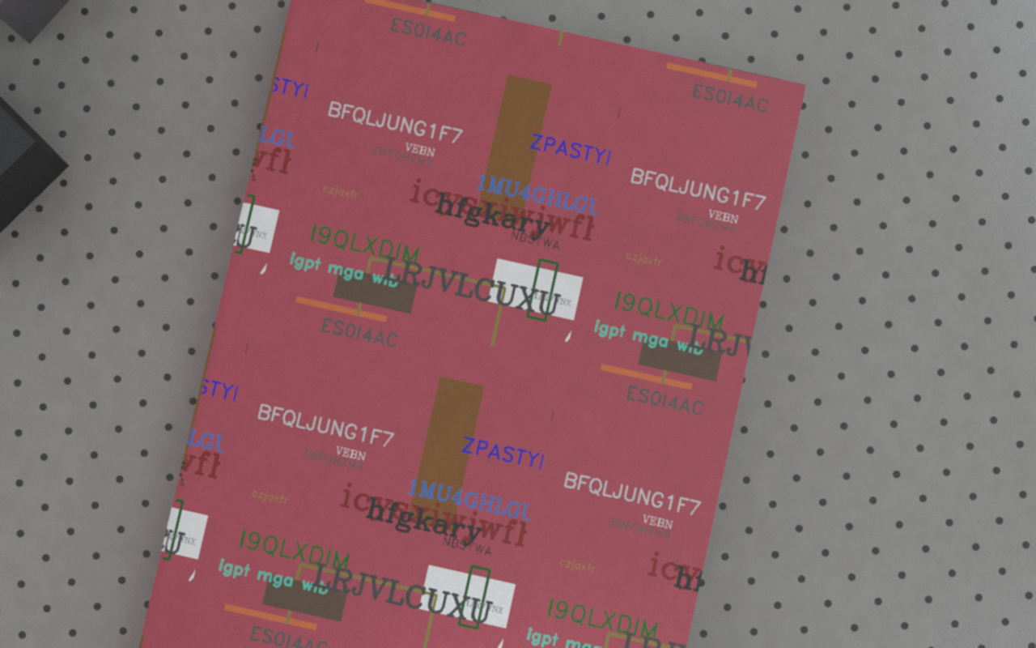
Depth estimate for the surface at (459, 598), please.
(A) 59.3 cm
(B) 33.8 cm
(A) 59.3 cm
Depth estimate for the surface at (580, 209), please.
(A) 60.3 cm
(B) 6.4 cm
(C) 28.6 cm
(D) 13.6 cm
(A) 60.3 cm
Depth estimate for the surface at (403, 48), please.
(A) 12.6 cm
(B) 27.6 cm
(C) 133.3 cm
(D) 60.7 cm
(D) 60.7 cm
Depth estimate for the surface at (416, 40), please.
(A) 60.7 cm
(B) 29.3 cm
(A) 60.7 cm
